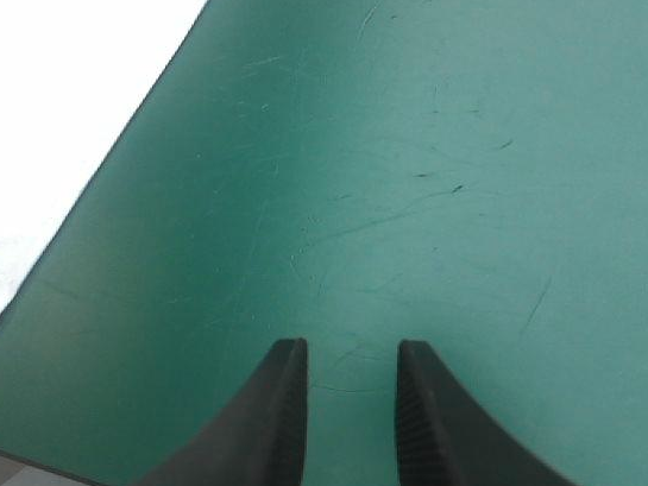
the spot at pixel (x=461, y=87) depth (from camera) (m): 0.295
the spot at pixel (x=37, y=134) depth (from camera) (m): 0.335
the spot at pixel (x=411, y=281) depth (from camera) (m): 0.281
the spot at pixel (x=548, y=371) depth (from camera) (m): 0.263
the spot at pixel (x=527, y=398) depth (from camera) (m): 0.262
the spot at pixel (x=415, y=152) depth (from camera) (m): 0.293
